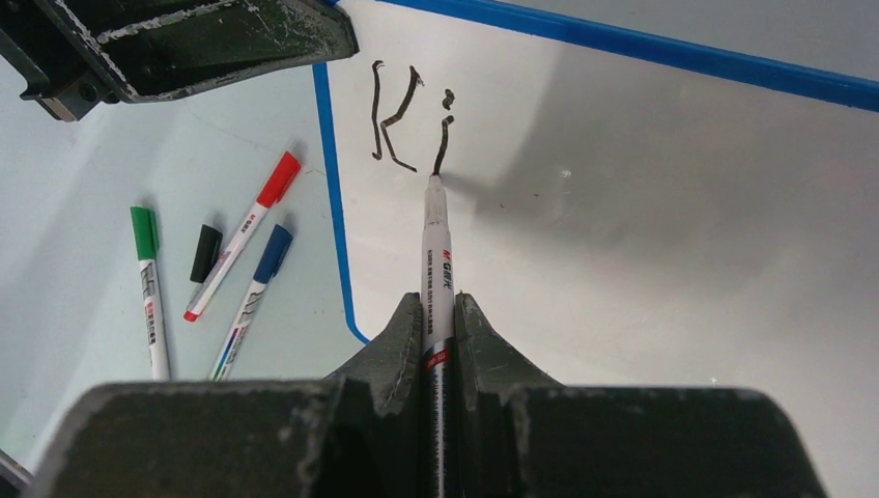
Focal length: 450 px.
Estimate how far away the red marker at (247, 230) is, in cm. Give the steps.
Real size ~ 14.1 cm
Edge pixels: (190, 321), (294, 157)
Apparent size = sqrt((294 - 190)**2 + (321 - 157)**2) = 194 px
Distance = focal length * real size / apparent size = 450 * 14.1 / 194 = 32.7 cm
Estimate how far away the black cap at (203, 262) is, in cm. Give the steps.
Real size ~ 4.2 cm
Edge pixels: (199, 282), (213, 227)
Apparent size = sqrt((213 - 199)**2 + (282 - 227)**2) = 57 px
Distance = focal length * real size / apparent size = 450 * 4.2 / 57 = 33.2 cm
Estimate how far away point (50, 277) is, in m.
0.35
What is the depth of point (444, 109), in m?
0.16
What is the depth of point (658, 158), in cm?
14.3
